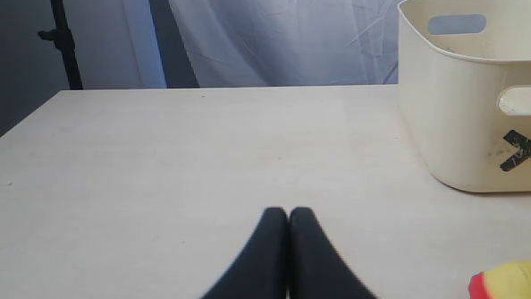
Work out how far the gripper fingertips are from the rubber chicken at pixel <527, 294>.
Options: 17 centimetres | 25 centimetres
Answer:
25 centimetres
